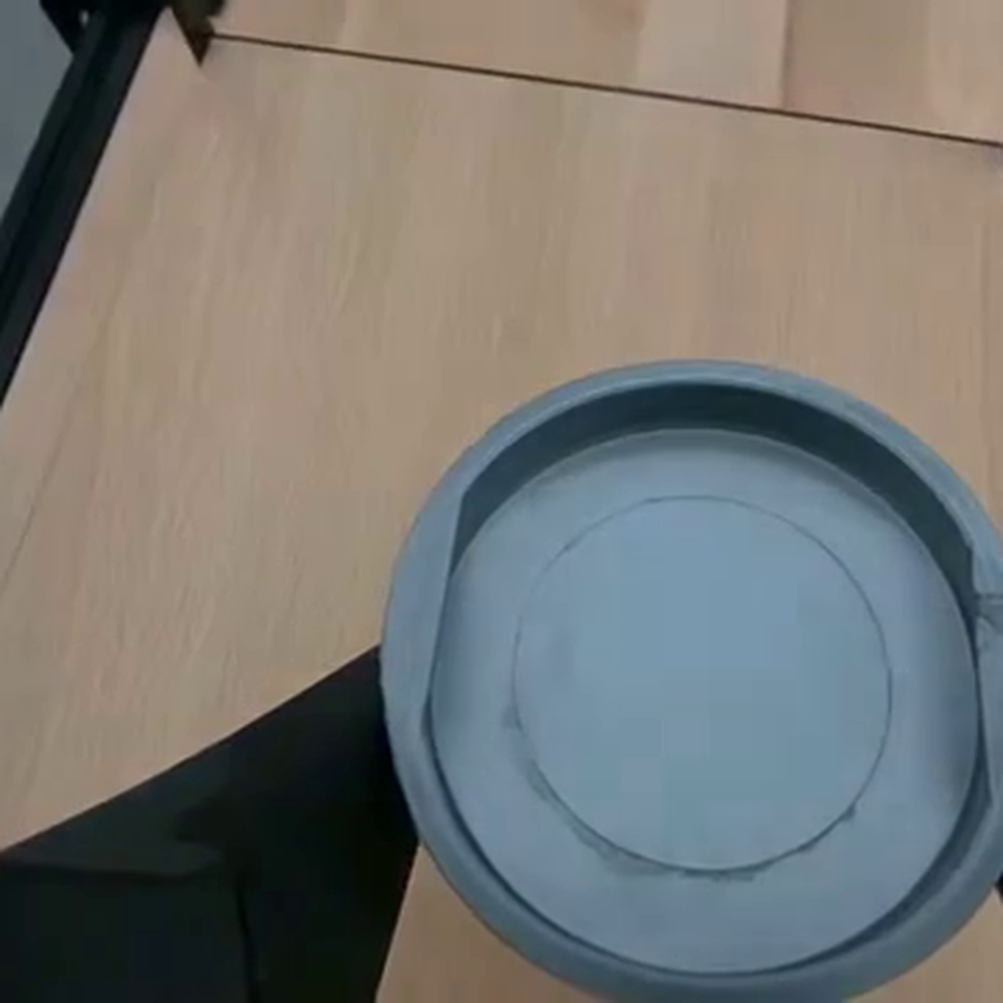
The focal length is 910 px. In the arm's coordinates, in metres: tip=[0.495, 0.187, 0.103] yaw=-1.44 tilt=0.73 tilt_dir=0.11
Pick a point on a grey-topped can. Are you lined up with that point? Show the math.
Grey-topped can: pixel (709, 670)
Going straight down, the gripper lands at: (700, 663)
Gap right in the image ≈ 0.000 m
Gap up in the image ≈ -0.003 m
Image right, in the arm's axes = (cos(yaw), sin(yaw)) = (cos(-1.44), sin(-1.44)) = (0.130, -0.991)
Image up, in the arm's axes = (-sin(yaw), cos(yaw)) = (0.991, 0.130)
Move = gap right × image right + gap up × image up = 0.000 × (0.130, -0.991) + (-0.003) × (0.991, 0.130) = (-0.003, 0.000) m
New position = tip + move = (0.495, 0.187) + (-0.003, 0.000) = (0.492, 0.187) m
Distance to move = √((-0.003)² + 0.000²) = 0.003 m
Lined up (within 0.02 m)? 0.003 < 0.02, so yes
